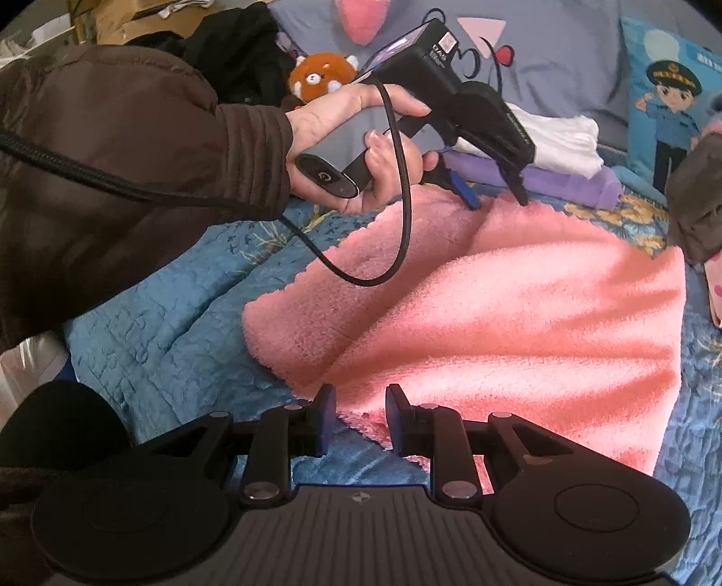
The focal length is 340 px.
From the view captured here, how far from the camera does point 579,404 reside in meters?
0.166

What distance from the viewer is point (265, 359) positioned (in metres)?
0.249

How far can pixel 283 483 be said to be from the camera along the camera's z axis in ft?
0.189

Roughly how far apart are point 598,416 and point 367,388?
0.471ft

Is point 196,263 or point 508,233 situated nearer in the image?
point 508,233

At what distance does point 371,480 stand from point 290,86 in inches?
29.48

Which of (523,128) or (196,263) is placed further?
(196,263)

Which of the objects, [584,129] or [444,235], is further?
[584,129]

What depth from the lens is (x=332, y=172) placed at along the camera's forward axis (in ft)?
0.621

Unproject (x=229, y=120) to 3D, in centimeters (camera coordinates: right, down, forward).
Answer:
(-7.8, -11.4, 16.2)

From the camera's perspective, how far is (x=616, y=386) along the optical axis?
0.163 meters

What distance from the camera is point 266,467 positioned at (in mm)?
63

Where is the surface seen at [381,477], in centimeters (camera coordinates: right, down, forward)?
(1.1, 9.2, 17.2)

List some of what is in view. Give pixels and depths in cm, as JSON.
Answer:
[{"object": "pink fleece garment", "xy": [519, 316], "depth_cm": 22.3}, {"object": "blue patterned bedspread", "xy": [172, 307], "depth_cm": 38.5}, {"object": "red panda plush", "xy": [323, 75], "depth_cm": 56.0}]

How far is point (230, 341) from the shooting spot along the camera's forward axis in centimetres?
28.9

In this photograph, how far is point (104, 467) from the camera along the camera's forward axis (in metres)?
0.051

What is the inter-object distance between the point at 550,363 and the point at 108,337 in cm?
50.4

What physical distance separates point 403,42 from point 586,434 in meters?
0.311
